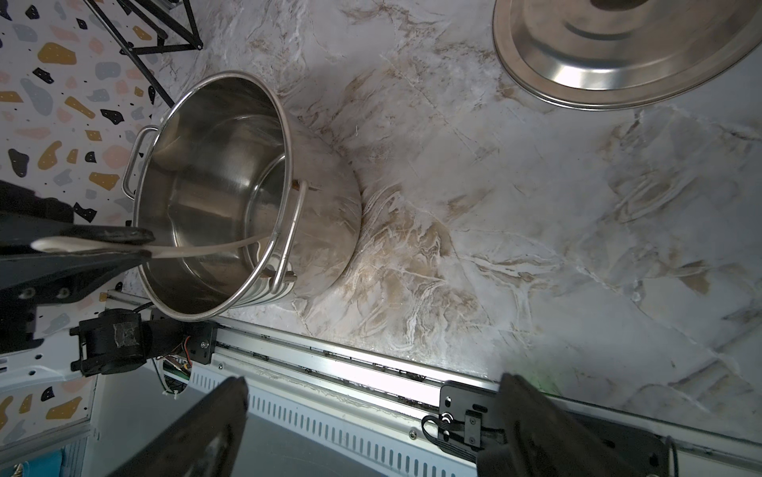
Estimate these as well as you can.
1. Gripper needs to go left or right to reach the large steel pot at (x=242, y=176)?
left
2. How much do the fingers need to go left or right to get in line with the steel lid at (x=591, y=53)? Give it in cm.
right: 23.4
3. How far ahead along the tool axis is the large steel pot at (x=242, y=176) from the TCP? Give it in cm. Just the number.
38.4
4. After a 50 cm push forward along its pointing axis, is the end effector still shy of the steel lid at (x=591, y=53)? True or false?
False.
